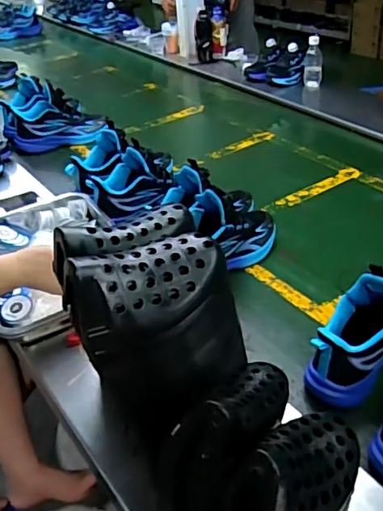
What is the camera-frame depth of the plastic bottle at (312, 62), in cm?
174.2
